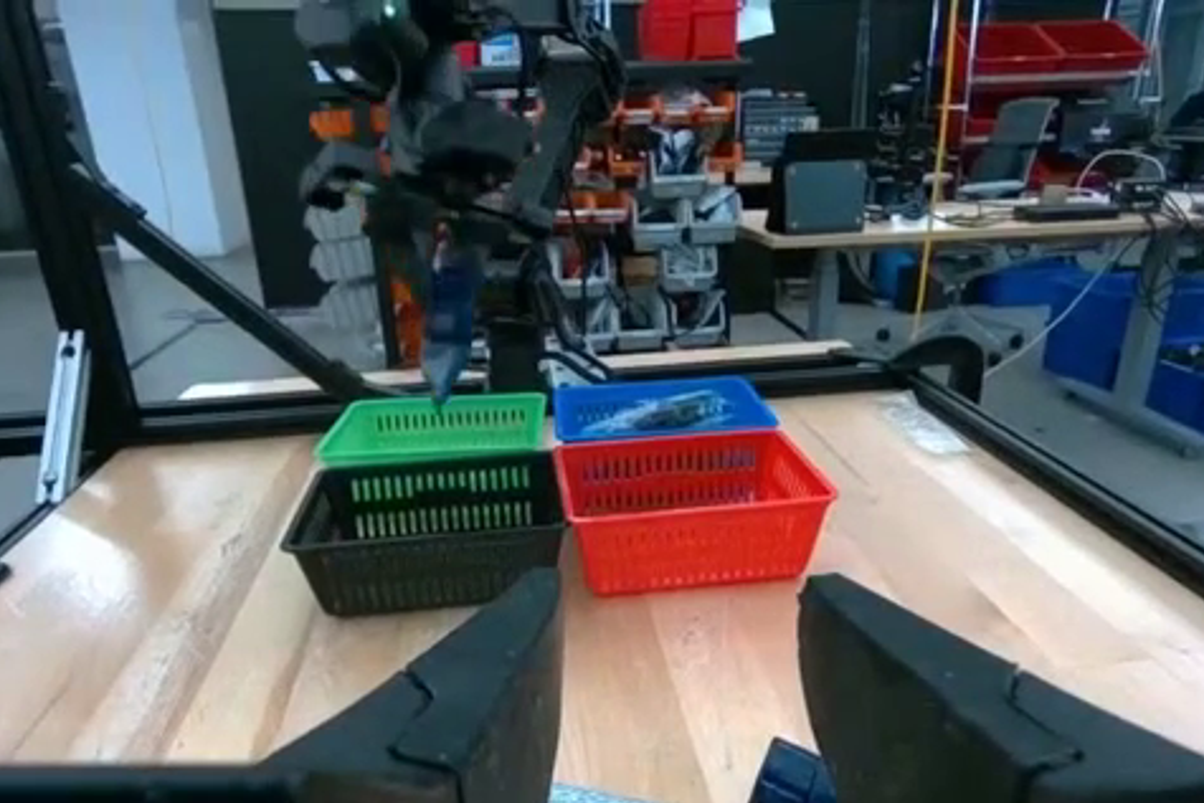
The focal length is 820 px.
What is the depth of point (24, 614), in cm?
47.4
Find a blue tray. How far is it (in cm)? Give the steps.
Position in the image: (584, 404)
Edges: (556, 415), (761, 400)
Span in the image = √((761 - 556)² + (415 - 400)²) = 206 px
Physical span ≈ 15.0 cm
Depth = focal length × physical span / span in the image = 820 × 15.0 / 206 = 59.7 cm
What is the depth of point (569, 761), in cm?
35.1
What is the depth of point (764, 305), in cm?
359.5
